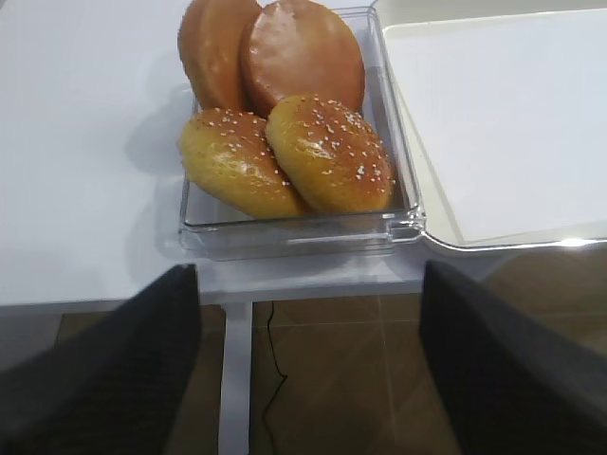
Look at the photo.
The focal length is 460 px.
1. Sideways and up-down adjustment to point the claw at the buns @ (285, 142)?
left by 0.9 cm, then up by 1.2 cm
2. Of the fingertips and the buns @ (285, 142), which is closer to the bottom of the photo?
the fingertips
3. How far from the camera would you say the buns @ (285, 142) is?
24.7 cm
